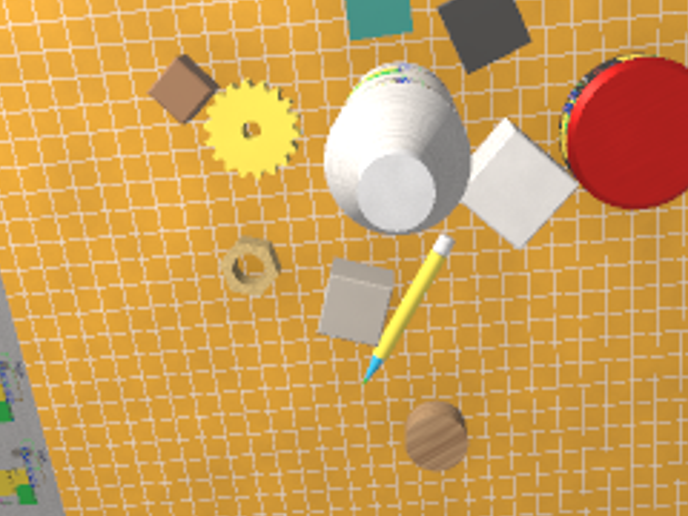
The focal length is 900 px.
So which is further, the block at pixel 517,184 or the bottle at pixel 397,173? block
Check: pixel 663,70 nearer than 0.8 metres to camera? yes
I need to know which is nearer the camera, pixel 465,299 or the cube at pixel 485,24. cube at pixel 485,24
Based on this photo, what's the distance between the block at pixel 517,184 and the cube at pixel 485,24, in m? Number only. 0.087
